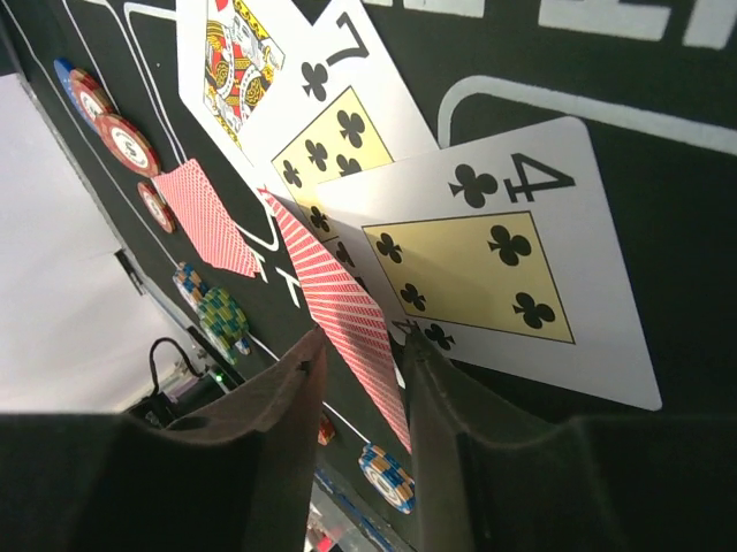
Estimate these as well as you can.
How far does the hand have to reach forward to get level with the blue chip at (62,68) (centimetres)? Estimated 20.3 cm.
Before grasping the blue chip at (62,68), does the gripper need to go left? Yes.
